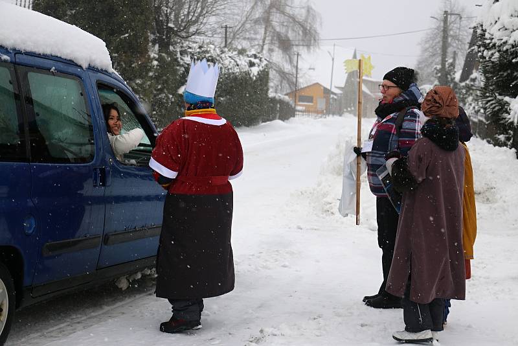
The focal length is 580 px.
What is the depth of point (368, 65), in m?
9.11
